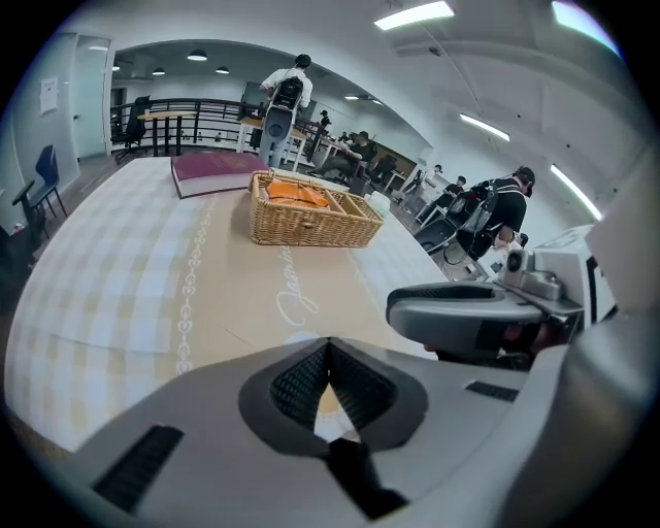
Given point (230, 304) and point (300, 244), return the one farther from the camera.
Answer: point (300, 244)
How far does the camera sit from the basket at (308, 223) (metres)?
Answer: 0.28
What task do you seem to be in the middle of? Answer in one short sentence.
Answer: I seem to be working at a table with a few items on it, but my jaws are not holding anything, so the exact task isn't clear.
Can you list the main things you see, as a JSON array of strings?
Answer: ["wicker basket", "orange item in the basket", "dark red book", "checked tablecloth", "table", "gripper jaws", "people", "blue chair", "ceiling lights", "railing"]
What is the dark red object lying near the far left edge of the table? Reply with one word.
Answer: Book
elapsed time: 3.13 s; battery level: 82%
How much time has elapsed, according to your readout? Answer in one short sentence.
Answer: The elapsed time is 3.13 s.
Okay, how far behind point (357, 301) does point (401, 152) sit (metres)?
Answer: 3.83
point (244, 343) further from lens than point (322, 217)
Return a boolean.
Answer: false
